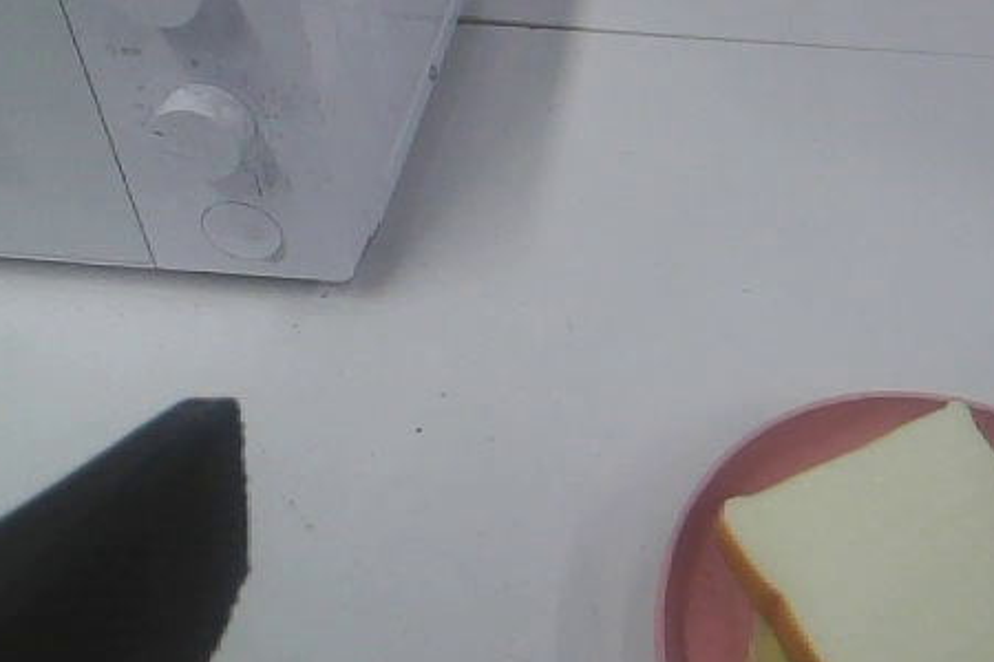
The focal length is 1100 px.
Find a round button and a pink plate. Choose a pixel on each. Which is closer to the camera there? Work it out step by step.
Round button: pixel (241, 228), depth ≈ 49.2 cm
Pink plate: pixel (703, 614), depth ≈ 40.5 cm
Comparison: 40.5 < 49.2
Answer: pink plate
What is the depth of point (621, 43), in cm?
69.6
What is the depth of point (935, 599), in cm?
36.2
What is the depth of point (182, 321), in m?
0.51
